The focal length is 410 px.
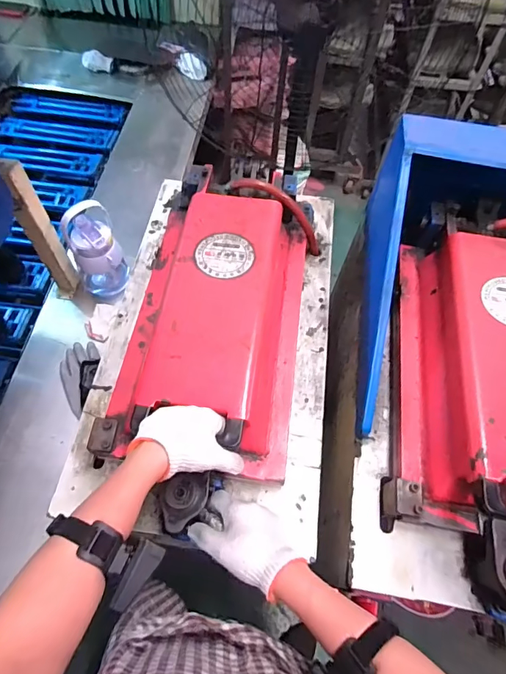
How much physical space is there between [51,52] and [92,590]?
1.924 metres

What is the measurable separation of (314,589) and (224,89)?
1578mm

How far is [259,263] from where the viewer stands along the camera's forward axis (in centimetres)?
67.6

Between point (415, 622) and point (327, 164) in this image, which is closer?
point (415, 622)

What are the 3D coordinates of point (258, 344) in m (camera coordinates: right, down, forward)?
(0.007, 0.012, 0.614)

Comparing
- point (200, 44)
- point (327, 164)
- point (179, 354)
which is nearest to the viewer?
point (179, 354)

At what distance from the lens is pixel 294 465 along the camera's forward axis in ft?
2.137

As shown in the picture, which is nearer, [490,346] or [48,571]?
[48,571]

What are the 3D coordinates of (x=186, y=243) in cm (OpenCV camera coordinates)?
(-11.2, -15.7, 69.4)

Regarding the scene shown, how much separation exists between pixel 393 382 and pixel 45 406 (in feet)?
2.191

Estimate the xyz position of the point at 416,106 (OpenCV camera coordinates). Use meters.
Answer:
(0.687, -0.970, 1.776)

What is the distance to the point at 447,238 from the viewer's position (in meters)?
0.739

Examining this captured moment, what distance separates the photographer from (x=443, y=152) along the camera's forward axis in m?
0.707

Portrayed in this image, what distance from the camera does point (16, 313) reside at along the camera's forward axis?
0.961 metres

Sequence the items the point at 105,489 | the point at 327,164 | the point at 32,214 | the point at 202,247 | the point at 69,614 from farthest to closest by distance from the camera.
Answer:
1. the point at 327,164
2. the point at 32,214
3. the point at 202,247
4. the point at 105,489
5. the point at 69,614

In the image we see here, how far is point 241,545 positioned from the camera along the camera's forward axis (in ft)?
1.629

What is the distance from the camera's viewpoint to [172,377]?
566 millimetres

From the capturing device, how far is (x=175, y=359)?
1.895 feet

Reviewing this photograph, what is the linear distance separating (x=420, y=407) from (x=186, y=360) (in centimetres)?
37.2

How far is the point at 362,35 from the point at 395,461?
5.383 feet

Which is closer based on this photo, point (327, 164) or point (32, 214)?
point (32, 214)

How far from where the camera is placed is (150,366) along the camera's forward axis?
1.882ft

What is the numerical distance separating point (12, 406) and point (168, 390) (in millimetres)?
457
